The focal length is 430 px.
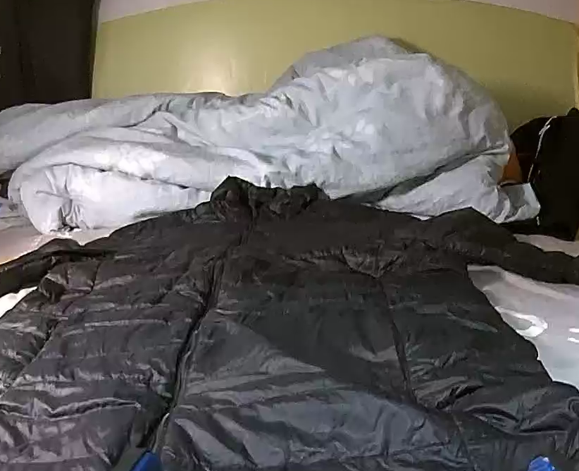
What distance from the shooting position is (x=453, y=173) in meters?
0.747

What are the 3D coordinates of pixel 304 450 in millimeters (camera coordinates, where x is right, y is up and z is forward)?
(7, -120, 222)

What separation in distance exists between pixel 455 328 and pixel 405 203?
1.520ft

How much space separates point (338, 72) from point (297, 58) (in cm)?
34.1

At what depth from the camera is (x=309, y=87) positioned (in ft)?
2.798

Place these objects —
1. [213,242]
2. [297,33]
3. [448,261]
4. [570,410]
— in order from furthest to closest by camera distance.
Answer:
1. [297,33]
2. [213,242]
3. [448,261]
4. [570,410]

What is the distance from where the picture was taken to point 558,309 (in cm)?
39.2

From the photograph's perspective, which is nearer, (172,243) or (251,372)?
(251,372)

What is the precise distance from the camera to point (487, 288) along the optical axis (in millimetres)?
452

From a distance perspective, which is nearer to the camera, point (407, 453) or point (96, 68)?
point (407, 453)

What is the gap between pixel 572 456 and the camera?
17.2 centimetres

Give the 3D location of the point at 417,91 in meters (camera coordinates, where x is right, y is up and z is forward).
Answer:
(0.225, 0.276, 0.751)

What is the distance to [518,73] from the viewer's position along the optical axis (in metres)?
1.062

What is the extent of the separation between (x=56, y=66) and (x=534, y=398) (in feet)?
4.546

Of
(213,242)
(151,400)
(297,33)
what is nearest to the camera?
(151,400)

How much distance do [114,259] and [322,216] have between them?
0.337m

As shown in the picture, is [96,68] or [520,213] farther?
[96,68]

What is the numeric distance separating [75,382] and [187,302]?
0.157 meters

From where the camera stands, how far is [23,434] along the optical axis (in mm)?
251

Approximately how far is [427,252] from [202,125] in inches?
23.55

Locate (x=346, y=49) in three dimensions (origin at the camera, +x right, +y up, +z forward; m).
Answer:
(0.128, 0.482, 1.035)

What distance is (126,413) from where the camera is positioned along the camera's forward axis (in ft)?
0.841

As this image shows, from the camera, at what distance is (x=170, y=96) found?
0.981m
